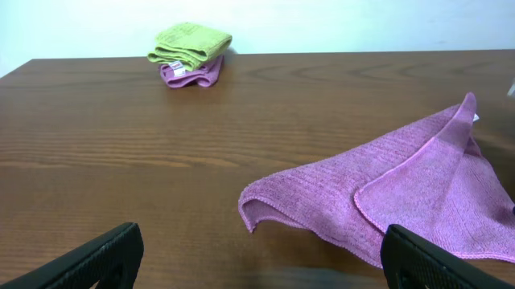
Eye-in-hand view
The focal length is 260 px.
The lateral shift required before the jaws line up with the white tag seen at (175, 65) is 0.148 m to the left.
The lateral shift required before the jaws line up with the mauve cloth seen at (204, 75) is 0.098 m to the left.
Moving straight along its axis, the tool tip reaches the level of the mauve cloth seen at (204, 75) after 0.398 m.
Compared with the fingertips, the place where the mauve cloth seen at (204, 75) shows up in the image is higher.
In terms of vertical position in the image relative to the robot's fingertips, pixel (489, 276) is further down.
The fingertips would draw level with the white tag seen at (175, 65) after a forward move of 0.402 m.
